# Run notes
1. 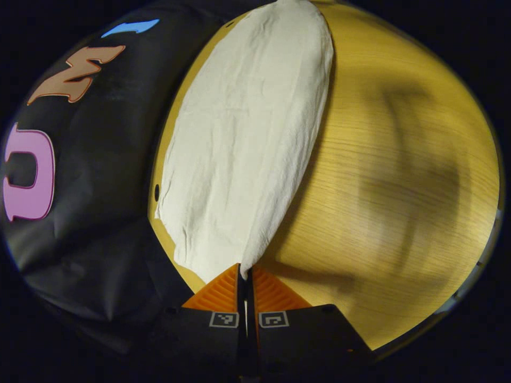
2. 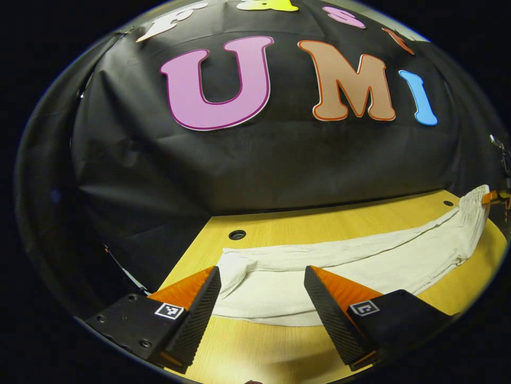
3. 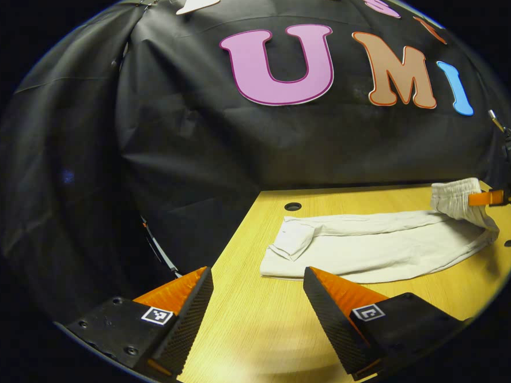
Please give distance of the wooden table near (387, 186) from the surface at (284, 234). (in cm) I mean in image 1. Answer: 9.1 centimeters
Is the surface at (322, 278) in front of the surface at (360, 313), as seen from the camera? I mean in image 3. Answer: no
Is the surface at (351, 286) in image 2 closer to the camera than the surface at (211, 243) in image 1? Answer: yes
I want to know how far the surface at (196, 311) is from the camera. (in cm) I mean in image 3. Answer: 8.8 centimeters
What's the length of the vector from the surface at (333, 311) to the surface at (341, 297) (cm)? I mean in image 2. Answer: 1.4 centimeters
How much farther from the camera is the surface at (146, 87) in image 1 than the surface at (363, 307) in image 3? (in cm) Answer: 32.5 centimeters
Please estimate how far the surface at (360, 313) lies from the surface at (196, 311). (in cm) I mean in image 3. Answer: 9.4 centimeters
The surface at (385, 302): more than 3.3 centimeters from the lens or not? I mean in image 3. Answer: yes
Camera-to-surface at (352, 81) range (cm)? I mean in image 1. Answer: 9.2 centimeters
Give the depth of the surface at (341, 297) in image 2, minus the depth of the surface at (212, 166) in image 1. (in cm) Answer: -13.2 centimeters
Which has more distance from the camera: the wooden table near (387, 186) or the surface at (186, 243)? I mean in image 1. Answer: the surface at (186, 243)
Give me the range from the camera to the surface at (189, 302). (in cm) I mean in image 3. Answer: 8.4 centimeters
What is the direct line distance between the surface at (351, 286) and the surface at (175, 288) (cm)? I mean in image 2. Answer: 12.5 centimeters
